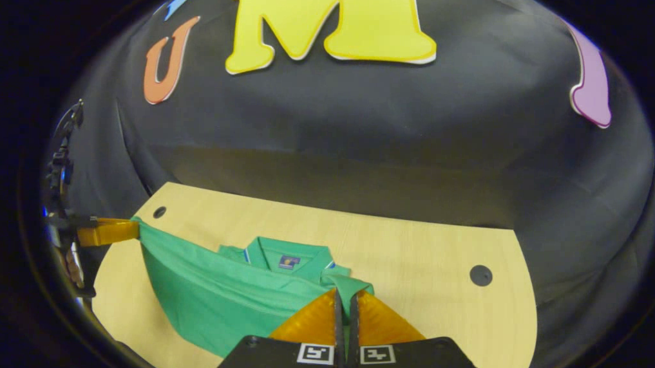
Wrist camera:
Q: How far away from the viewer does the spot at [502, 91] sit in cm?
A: 17cm
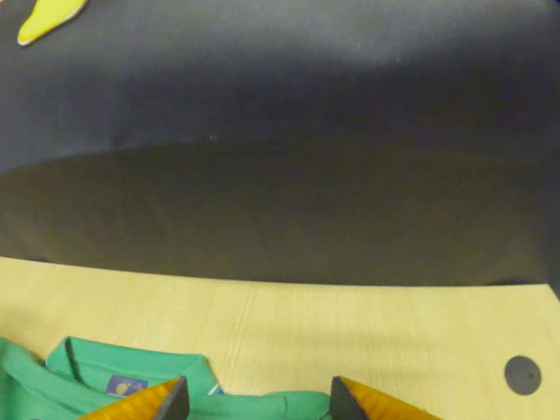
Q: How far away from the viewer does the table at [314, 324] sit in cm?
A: 25cm
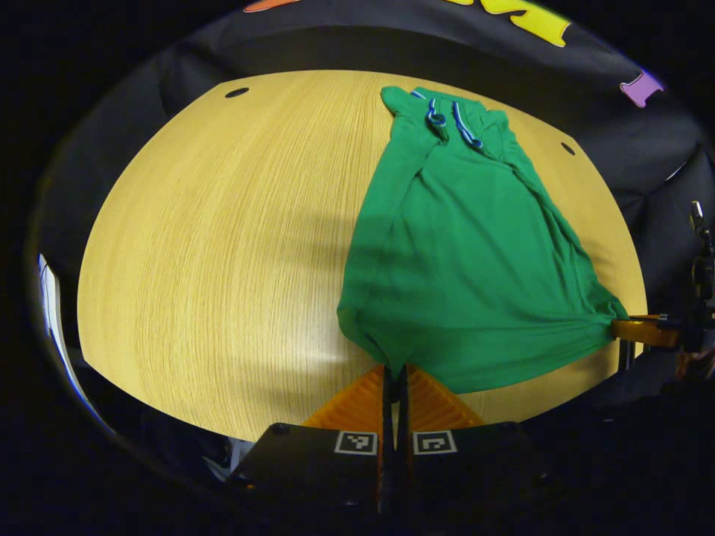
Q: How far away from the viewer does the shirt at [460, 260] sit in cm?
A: 23cm
